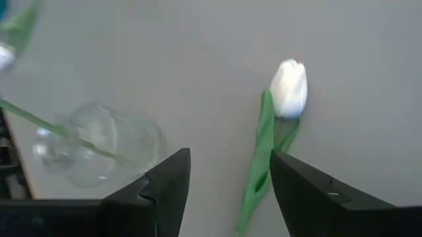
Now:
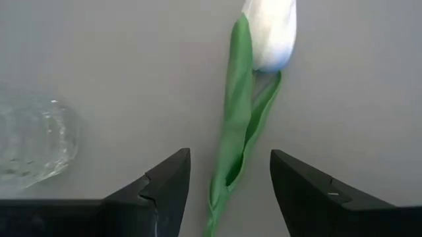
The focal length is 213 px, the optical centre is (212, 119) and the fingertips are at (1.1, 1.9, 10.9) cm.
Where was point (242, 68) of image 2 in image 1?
[266, 114]
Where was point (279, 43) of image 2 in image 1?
[293, 102]
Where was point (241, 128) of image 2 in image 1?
[266, 152]
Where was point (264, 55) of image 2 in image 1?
[282, 109]
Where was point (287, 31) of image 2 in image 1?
[299, 96]
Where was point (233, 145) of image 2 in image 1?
[262, 165]
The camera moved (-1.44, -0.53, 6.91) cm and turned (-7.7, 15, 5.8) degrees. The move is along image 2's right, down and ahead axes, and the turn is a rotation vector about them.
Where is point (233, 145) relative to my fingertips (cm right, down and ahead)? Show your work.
Same point in image 1: (262, 165)
Lens distortion: small
Corrected for the turn = (262, 165) rotated by (7.7, -15, -5.8) degrees = (208, 132)
Parallax in x = 208 - 233 = -25 px
Pixels from centre = 208 - 212 = -4 px
Depth = (focal length · move right - pixels from centre · move ahead) / parallax = (213 · (-1.44) - (-4) · 6.91) / (-25) = (-306.72 - (-27.64)) / (-25) = -279.08 / (-25) = 11.2 cm
Right of the camera = (x - centre x) · depth / focal length = (233 - 212) · 11.2 / 213 = 1.1 cm
Down from the camera = (y - centre y) · depth / focal length = (145 - 119) · 11.2 / 213 = 1.4 cm
From the fingertips = (right, down, depth) - fingertips = (1.1, 1.4, 11.2) - (1.1, 1.9, 10.9) = (0.0, -0.5, 0.3) cm
Is that point where the fingertips would close? yes
